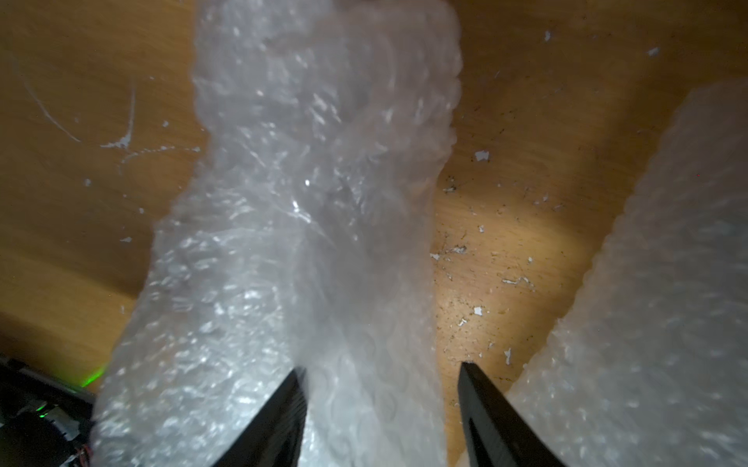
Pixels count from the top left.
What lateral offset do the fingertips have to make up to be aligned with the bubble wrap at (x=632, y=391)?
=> 9.0 centimeters to the right
